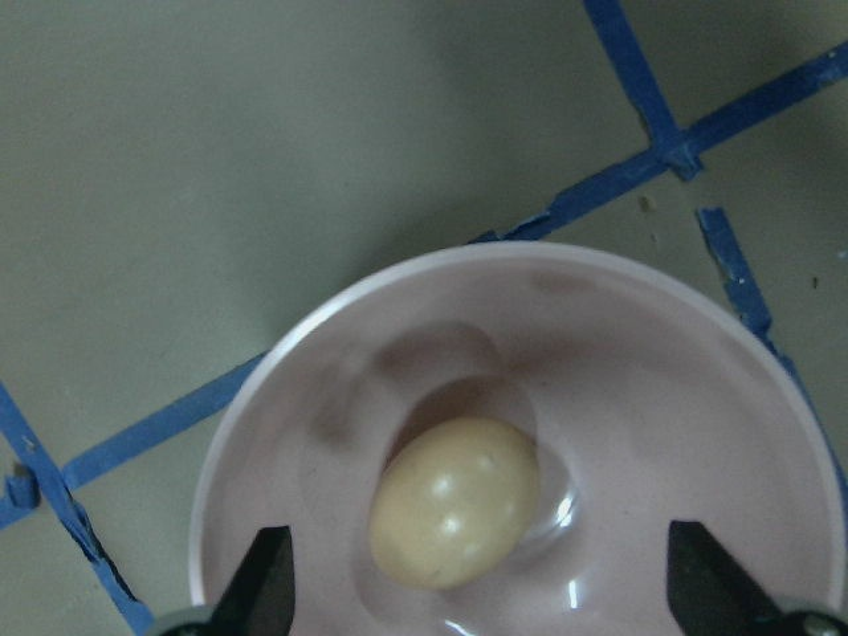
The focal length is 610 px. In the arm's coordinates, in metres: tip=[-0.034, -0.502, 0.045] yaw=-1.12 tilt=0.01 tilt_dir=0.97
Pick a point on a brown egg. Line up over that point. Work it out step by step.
Brown egg: at (453, 501)
Going straight down, the gripper lands at: (472, 518)
Offset right in the picture ≈ -0.005 m
Offset up in the picture ≈ 0.005 m
Picture right, in the arm's axes = (cos(yaw), sin(yaw)) = (cos(-1.12), sin(-1.12)) = (0.436, -0.900)
Picture up, in the arm's axes = (-sin(yaw), cos(yaw)) = (0.900, 0.436)
Move = offset right * picture right + offset up * picture up = -0.005 * (0.436, -0.900) + 0.005 * (0.900, 0.436) = (0.002, 0.007) m
New position = tip + move = (-0.034, -0.502) + (0.002, 0.007) = (-0.032, -0.495) m
Distance to move = sqrt(0.002^2 + 0.007^2) = 0.007 m
Already lined up (within 0.02 m)? 0.007 < 0.02, so yes
